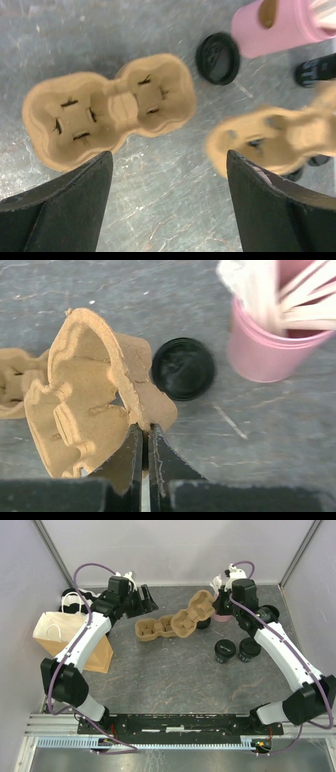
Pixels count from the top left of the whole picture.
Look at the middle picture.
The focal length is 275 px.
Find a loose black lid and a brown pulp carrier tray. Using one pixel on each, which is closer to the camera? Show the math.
Loose black lid: pixel (182, 368), depth ~ 40.7 cm
Brown pulp carrier tray: pixel (85, 397), depth ~ 21.4 cm
Compare the depths: 21.4 < 40.7
Closer to the camera: brown pulp carrier tray
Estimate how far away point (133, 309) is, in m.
0.464
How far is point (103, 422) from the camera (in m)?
0.217
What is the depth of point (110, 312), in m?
0.473
